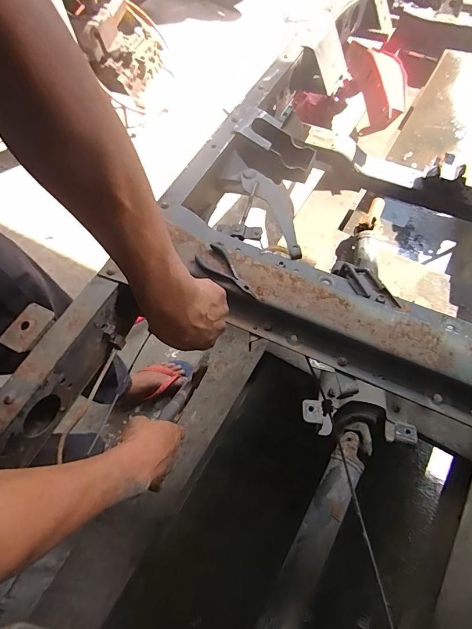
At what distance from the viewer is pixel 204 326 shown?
38.7cm

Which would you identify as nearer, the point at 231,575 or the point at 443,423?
the point at 443,423

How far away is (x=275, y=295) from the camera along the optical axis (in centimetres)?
53.8

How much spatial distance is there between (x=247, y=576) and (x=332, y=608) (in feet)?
0.797

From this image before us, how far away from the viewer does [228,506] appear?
114.6 centimetres

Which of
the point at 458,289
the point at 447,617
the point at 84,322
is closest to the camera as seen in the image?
the point at 84,322

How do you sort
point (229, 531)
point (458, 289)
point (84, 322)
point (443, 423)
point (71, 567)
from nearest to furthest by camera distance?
point (84, 322), point (71, 567), point (443, 423), point (458, 289), point (229, 531)

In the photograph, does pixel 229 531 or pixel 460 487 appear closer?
pixel 460 487

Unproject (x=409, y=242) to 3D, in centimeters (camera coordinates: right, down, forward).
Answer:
(70.0, -28.9, 148.0)

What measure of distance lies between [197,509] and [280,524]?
0.254 meters

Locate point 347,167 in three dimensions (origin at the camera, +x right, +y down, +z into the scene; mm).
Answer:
(339, -448, 1119)

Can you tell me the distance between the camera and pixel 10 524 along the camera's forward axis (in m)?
0.282

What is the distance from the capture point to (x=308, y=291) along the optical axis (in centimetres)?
53.5

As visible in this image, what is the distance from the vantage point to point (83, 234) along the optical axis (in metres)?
1.724

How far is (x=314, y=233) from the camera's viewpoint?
1090 mm

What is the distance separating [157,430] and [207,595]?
0.814m

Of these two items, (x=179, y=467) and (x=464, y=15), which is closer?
(x=179, y=467)

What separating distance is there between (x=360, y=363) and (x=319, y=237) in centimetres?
66.1

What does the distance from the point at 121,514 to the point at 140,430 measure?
16.01 inches

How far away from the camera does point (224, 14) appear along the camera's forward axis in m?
2.074

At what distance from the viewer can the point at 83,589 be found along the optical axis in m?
0.698

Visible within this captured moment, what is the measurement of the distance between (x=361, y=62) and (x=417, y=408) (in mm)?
1035

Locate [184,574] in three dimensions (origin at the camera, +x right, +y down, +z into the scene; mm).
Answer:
(-143, 729, 1038)
